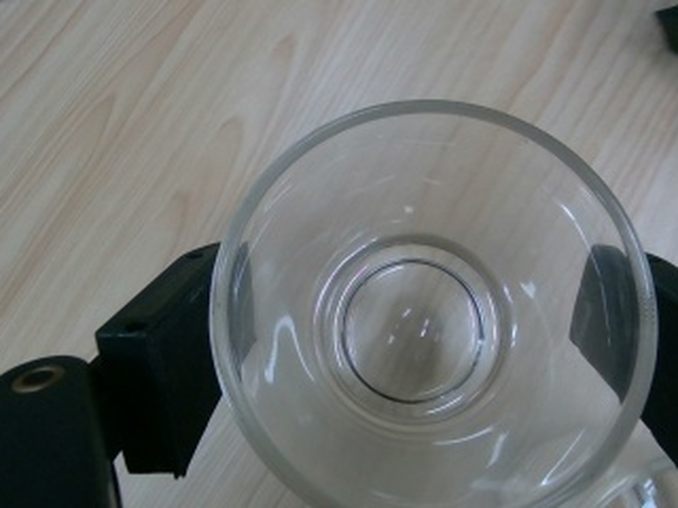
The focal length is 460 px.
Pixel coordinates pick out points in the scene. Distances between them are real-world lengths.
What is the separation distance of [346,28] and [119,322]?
19.4 centimetres

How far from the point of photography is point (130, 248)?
21.2cm

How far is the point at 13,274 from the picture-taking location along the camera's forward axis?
0.715 ft

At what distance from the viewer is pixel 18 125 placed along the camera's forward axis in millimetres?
237

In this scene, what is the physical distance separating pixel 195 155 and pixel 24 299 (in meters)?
0.10

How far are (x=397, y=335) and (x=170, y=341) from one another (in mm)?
100

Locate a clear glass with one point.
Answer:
[433, 318]

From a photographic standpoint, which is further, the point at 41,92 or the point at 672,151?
the point at 41,92

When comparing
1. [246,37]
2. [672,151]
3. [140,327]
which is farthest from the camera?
[246,37]

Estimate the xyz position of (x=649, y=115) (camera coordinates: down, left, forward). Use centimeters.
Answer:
(-6.0, -13.5, 18.9)

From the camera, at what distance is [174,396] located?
74 mm

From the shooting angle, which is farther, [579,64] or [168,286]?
[579,64]

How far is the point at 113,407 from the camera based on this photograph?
0.239 feet

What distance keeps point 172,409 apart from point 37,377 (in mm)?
19

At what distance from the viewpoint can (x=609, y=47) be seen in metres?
0.20

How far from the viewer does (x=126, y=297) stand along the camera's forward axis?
20.7 cm

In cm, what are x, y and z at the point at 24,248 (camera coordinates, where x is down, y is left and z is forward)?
(-0.2, 14.4, 22.0)

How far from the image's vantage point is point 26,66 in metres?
0.24
